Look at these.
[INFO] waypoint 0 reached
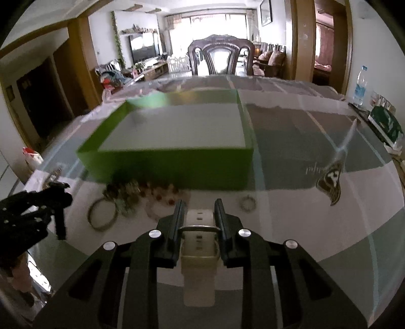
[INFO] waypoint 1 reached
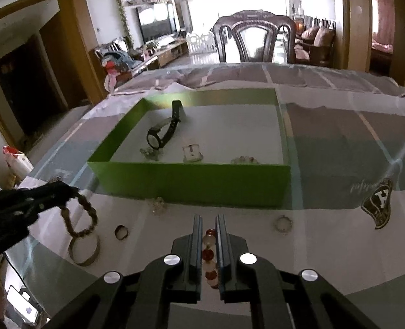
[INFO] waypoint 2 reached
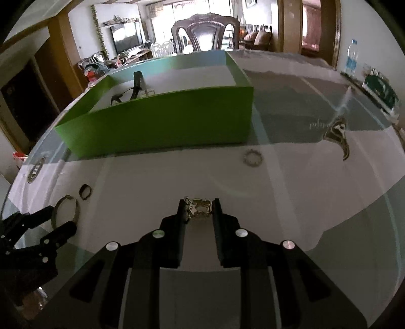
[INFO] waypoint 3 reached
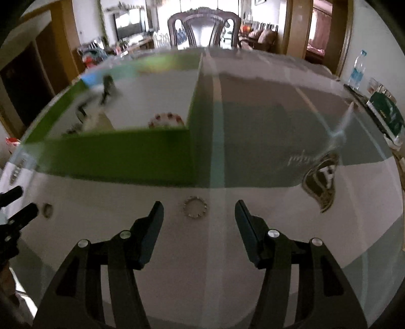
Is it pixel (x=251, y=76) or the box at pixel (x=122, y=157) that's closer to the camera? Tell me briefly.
Looks like the box at pixel (x=122, y=157).
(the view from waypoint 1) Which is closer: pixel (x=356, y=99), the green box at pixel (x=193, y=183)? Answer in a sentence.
The green box at pixel (x=193, y=183) is nearer.
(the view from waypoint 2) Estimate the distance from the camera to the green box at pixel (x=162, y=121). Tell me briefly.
156 millimetres from the camera.
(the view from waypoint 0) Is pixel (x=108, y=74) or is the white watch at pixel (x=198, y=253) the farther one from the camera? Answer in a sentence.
It would be pixel (x=108, y=74).
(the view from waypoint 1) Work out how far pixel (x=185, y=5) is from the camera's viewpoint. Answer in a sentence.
Its depth is about 4355 millimetres.
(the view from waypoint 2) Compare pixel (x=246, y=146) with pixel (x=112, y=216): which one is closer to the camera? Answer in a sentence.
The nearer one is pixel (x=112, y=216).
